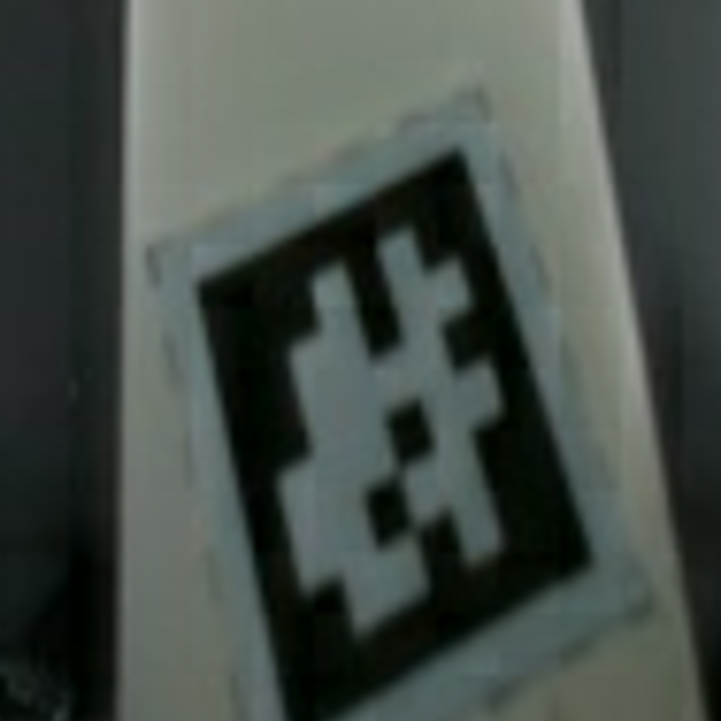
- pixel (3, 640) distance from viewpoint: 330 mm.
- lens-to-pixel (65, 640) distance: 337 mm.
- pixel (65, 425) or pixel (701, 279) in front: Pixel (65, 425).
